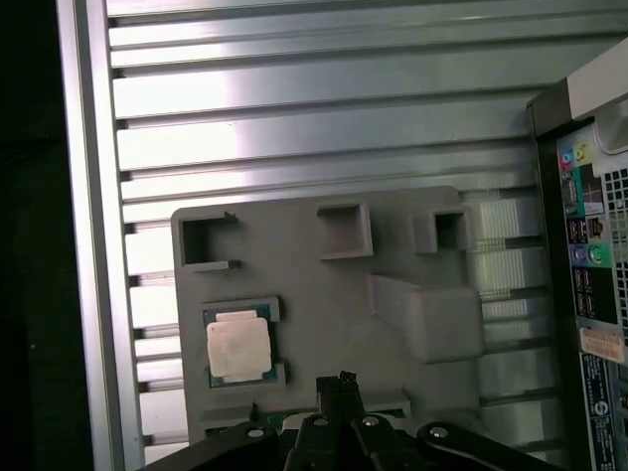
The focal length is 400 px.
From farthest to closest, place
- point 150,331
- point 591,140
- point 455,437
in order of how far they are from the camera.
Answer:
point 150,331 → point 591,140 → point 455,437

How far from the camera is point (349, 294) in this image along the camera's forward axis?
0.294 m

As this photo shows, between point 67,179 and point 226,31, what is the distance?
1.012m

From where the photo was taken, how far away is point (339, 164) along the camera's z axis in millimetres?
305

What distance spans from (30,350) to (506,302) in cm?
125.4

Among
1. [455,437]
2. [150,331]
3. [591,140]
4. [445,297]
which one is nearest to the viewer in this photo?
[455,437]

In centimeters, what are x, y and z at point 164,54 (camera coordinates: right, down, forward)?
(-11.5, -14.0, 30.3)

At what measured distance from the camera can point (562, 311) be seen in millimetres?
290

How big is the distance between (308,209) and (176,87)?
0.454 ft

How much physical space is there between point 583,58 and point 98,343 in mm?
439

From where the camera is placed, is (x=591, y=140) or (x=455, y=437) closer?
(x=455, y=437)

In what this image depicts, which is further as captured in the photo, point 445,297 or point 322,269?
point 322,269

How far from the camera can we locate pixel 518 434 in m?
0.300

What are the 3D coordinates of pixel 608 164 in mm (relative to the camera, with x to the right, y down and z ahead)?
(187, -45, 248)

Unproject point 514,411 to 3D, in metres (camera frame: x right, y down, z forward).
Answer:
(0.155, 0.136, 0.301)

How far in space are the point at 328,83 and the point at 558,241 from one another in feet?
0.690

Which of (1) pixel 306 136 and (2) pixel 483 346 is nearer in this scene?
(2) pixel 483 346

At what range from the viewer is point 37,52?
1103 millimetres

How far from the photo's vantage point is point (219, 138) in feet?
0.990

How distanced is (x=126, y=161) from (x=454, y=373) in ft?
0.971

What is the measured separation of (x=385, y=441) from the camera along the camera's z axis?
101 millimetres

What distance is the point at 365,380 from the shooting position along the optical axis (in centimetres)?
29.2

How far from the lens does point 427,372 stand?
29.5 cm
